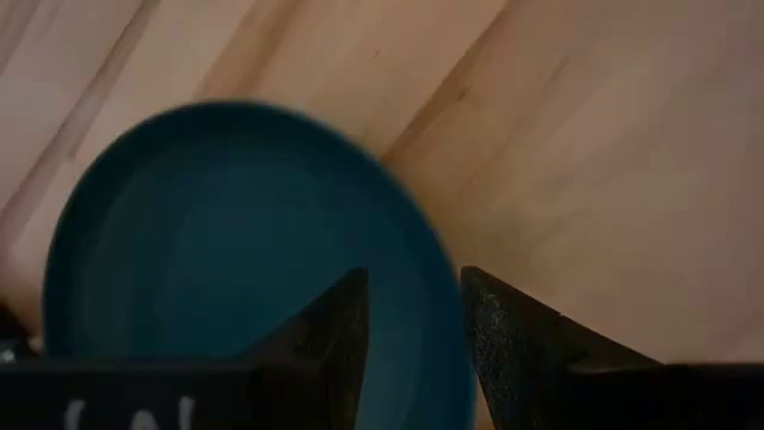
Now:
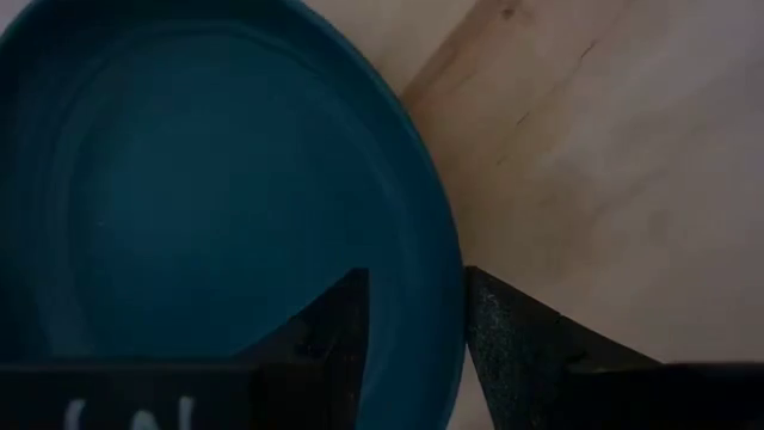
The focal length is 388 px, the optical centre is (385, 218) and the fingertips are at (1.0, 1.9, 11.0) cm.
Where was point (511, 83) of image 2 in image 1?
[464, 148]
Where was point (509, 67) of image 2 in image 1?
[462, 137]
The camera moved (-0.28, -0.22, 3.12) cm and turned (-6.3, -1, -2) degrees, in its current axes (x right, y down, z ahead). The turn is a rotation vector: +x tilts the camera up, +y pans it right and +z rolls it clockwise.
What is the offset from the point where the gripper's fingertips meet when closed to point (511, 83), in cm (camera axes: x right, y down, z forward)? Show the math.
Same point in image 1: (464, 148)
Lens distortion: small
With the camera's turn undone = (464, 148) rotated by (6.3, 1, 2) degrees = (476, 106)
Shift in x = 476 - 511 = -35 px
Pixels from centre = 476 - 385 = 91 px
Depth = (focal length * move right - pixels from centre * move ahead) / shift = (388 * (-0.28) - 91 * 3.12) / (-35) = (-108.64 - 283.92) / (-35) = -392.56 / (-35) = 11.2 cm
Right of the camera = (x - centre x) * depth / focal length = (511 - 385) * 11.2 / 388 = 3.6 cm
Down from the camera = (y - centre y) * depth / focal length = (83 - 218) * 11.2 / 388 = -3.9 cm
Offset = (right, down, depth) - fingertips = (3.6, -3.9, 11.2) - (1.0, 1.9, 11.0) = (2.6, -5.8, 0.2) cm
Would the fingertips close on that exact spot? no
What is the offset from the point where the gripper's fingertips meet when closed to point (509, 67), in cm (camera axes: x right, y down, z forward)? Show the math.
Same point in image 1: (462, 137)
Lens distortion: small
With the camera's turn undone = (462, 137) rotated by (6.3, 1, 2) degrees = (475, 94)
Shift in x = 475 - 509 = -34 px
Pixels from centre = 475 - 385 = 90 px
Depth = (focal length * move right - pixels from centre * move ahead) / shift = (388 * (-0.28) - 90 * 3.12) / (-34) = (-108.64 - 280.8) / (-34) = -389.44 / (-34) = 11.5 cm
Right of the camera = (x - centre x) * depth / focal length = (509 - 385) * 11.5 / 388 = 3.7 cm
Down from the camera = (y - centre y) * depth / focal length = (67 - 218) * 11.5 / 388 = -4.5 cm
Offset = (right, down, depth) - fingertips = (3.7, -4.5, 11.5) - (1.0, 1.9, 11.0) = (2.7, -6.4, 0.5) cm
Would the fingertips close on that exact spot? no
